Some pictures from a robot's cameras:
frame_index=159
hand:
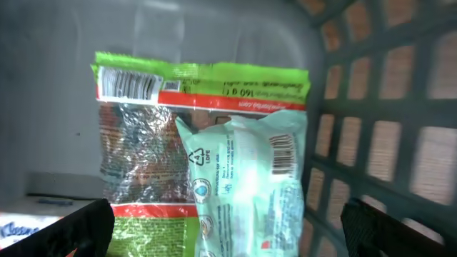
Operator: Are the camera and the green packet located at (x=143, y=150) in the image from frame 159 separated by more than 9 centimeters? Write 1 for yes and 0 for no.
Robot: 1
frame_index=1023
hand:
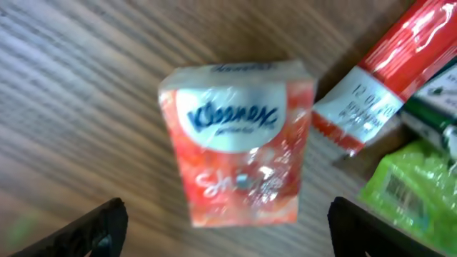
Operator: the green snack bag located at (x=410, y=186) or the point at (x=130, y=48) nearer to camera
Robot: The point at (x=130, y=48)
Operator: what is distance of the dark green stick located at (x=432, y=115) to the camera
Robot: About 9.2 centimeters
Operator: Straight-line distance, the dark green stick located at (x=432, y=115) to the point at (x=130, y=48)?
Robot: About 12.4 centimeters
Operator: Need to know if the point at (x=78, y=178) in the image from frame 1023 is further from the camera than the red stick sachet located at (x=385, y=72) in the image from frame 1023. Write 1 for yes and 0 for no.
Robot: 1
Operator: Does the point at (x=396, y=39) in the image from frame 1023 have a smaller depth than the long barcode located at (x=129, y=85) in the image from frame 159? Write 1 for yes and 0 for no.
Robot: 1
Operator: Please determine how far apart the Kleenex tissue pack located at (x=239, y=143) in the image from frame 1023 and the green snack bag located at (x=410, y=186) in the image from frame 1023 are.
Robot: About 10.1 centimeters
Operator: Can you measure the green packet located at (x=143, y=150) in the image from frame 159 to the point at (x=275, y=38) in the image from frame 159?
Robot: About 11.9 centimeters
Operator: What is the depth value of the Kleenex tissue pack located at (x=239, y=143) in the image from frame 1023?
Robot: About 8.4 centimeters
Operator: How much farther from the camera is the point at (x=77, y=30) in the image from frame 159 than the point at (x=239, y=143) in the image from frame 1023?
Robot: 7.3 centimeters
